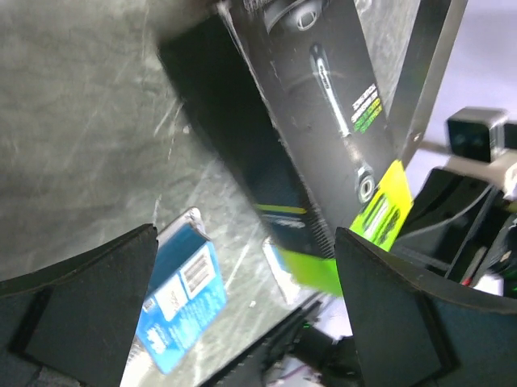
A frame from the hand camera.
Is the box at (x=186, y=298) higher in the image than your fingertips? no
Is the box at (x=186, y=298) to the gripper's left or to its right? left
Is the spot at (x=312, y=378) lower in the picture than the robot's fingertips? yes
